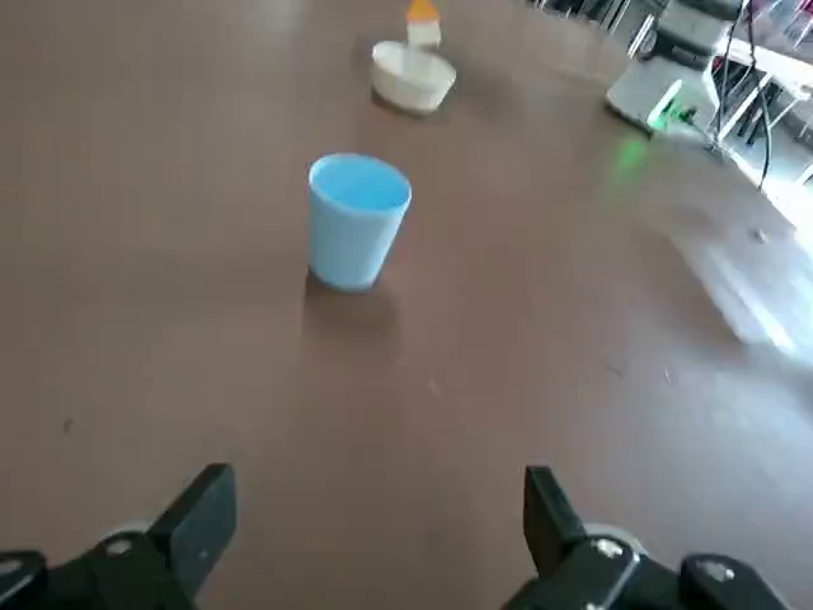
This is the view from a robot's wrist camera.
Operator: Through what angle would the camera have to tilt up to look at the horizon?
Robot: 44°.
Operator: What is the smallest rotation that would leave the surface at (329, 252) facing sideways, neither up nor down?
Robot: 5°.
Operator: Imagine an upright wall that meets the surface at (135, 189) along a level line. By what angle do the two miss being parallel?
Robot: 90°.
